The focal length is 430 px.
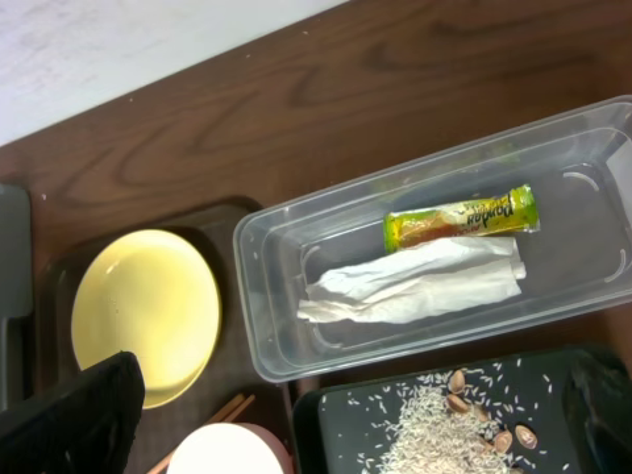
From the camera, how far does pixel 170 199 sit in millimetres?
504

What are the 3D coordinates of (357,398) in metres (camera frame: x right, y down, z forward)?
(0.039, 0.149, 0.392)

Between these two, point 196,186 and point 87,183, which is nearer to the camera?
point 196,186

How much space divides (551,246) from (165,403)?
39.9cm

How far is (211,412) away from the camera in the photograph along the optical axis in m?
0.441

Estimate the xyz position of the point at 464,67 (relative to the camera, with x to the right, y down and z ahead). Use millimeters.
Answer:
(147, -167, 410)

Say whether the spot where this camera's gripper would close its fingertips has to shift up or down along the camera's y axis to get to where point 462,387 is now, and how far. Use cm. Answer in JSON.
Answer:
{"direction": "down", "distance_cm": 9.6}

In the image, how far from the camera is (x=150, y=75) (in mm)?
531

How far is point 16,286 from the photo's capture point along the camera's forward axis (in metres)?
0.536

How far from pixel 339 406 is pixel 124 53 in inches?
17.34

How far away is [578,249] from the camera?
0.345m

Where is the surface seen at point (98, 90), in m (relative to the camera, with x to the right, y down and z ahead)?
(-0.266, -0.180, 0.542)

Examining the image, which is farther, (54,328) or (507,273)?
(54,328)

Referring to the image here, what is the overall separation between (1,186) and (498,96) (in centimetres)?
61.7

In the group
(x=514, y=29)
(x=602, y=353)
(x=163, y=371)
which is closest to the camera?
(x=602, y=353)

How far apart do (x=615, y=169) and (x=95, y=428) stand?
0.382 m

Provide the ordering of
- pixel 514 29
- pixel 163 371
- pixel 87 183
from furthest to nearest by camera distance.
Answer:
1. pixel 87 183
2. pixel 163 371
3. pixel 514 29

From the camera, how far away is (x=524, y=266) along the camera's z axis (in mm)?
333

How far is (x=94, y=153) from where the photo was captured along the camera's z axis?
0.557 meters

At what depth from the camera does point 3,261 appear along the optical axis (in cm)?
53.0

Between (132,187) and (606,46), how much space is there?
522 mm

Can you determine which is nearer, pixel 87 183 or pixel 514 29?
pixel 514 29

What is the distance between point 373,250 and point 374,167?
0.086 meters

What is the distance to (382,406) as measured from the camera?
383mm

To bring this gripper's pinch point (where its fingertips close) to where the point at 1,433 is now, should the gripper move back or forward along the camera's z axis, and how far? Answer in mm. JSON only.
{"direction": "back", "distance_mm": 31}

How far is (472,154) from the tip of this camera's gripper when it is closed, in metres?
0.292

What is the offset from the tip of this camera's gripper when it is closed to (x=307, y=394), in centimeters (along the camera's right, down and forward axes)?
(-1.4, 11.4, 30.9)
